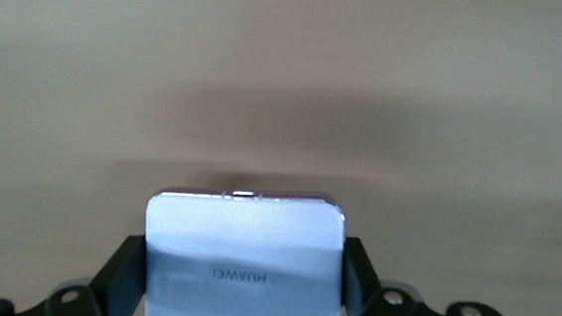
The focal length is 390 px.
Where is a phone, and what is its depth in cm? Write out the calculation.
Location: (244, 264)
Endpoints: (147, 268), (341, 268)
Apparent size = 341 - 147 = 194 px
Physical size: about 7.1 cm
Depth = focal length * physical size / apparent size = 390 * 7.1 / 194 = 14.3 cm
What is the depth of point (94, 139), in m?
0.193
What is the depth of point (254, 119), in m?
0.199
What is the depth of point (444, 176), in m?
0.212
